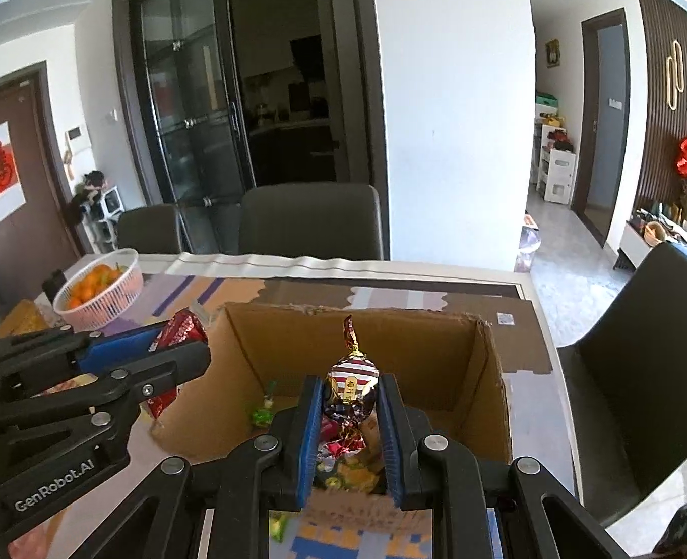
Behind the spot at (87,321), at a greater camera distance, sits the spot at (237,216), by 126.4cm.
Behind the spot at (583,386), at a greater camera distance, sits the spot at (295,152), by 276.9cm.
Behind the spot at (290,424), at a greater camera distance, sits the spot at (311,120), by 299.5cm.
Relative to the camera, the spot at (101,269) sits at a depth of 60.4cm.
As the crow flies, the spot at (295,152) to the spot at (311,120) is 40.8cm.
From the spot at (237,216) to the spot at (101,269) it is 120.1cm.
